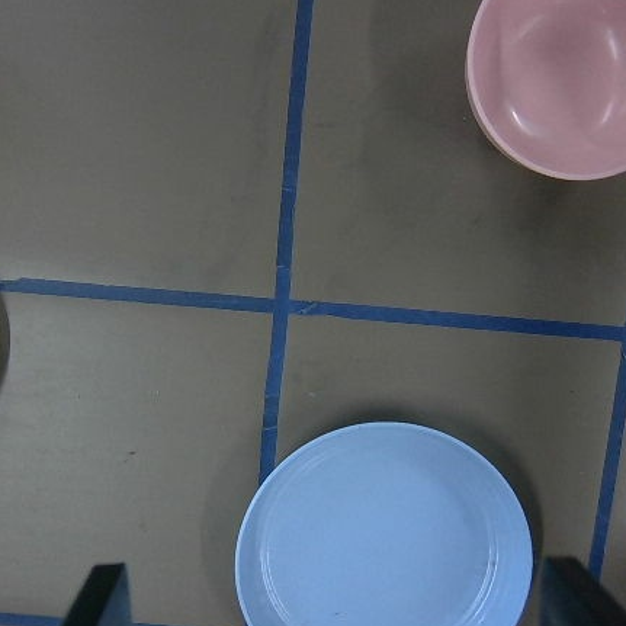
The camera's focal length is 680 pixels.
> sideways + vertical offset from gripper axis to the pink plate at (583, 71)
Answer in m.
0.180 m right, 0.193 m up
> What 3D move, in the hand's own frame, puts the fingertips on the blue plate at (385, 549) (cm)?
6.1 cm right, 12.9 cm down, 30.2 cm forward
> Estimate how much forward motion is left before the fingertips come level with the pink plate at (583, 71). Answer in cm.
29.4 cm
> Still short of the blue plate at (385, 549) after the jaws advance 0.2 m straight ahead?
yes
